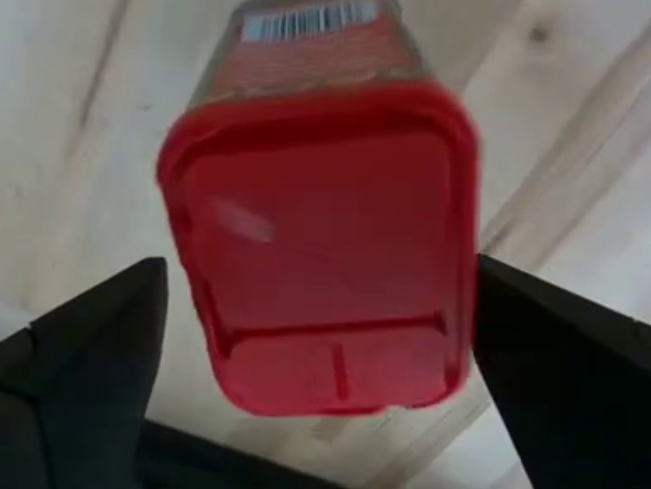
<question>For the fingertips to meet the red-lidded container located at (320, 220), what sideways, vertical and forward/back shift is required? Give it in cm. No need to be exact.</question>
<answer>left 0 / up 2 / back 2</answer>
